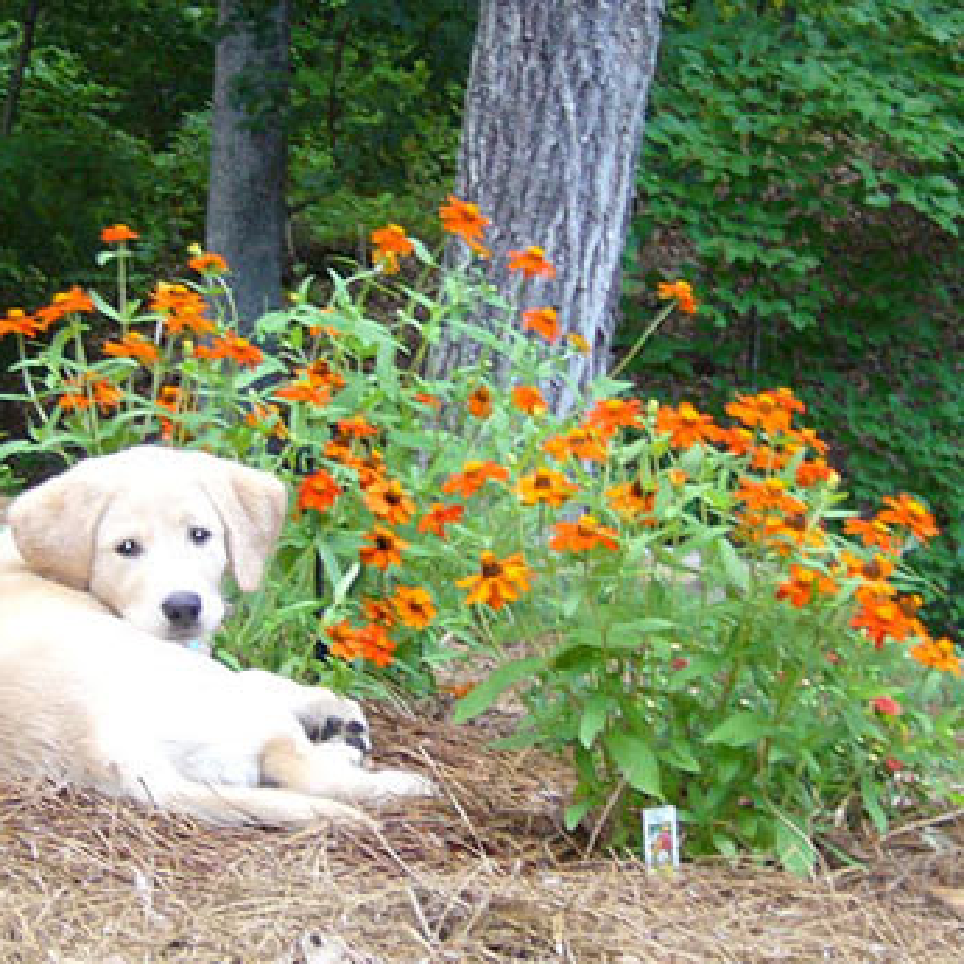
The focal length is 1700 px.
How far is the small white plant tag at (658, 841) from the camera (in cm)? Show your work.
Edges: (659, 805), (662, 868)
Physical span: about 11.6 cm
Apparent span = sqrt((662 - 659)^2 + (868 - 805)^2) = 63 px
Depth = focal length * physical span / apparent span = 1700 * 11.6 / 63 = 313.0 cm
